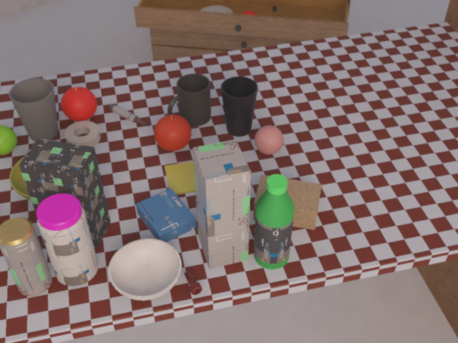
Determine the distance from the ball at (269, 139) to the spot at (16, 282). Somewhere around 51.1 centimeters.
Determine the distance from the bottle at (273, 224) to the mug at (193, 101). Somewhere around 39.2 centimeters.
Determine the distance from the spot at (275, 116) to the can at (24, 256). Somewhere around 60.6 centimeters.
